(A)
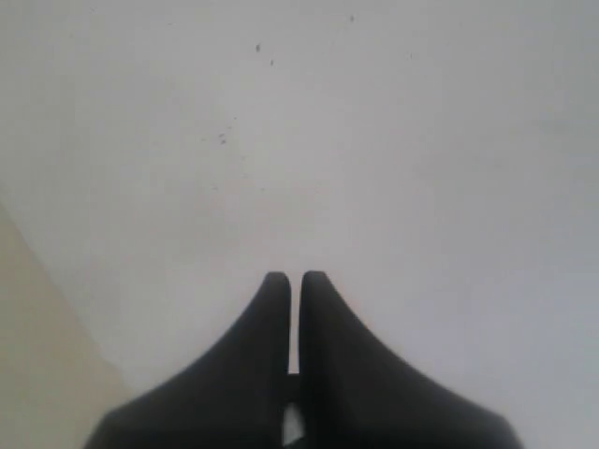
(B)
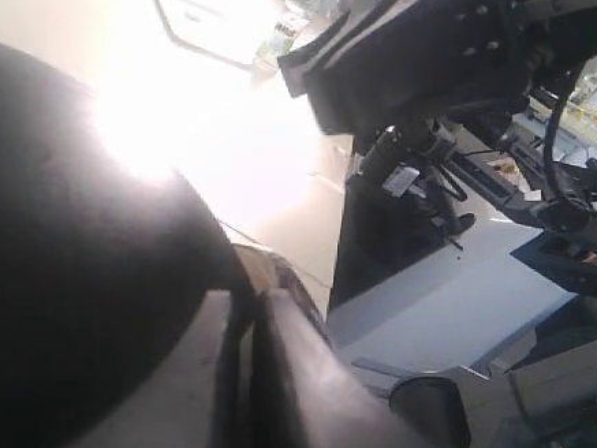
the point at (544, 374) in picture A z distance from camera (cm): 84.8
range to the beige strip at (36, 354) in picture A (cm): 58.9
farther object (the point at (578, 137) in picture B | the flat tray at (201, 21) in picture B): point at (578, 137) in picture B
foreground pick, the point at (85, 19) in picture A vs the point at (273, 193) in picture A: point at (85, 19) in picture A
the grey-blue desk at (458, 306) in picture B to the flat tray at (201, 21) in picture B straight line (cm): 79.2
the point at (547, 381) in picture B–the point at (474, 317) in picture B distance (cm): 86.8
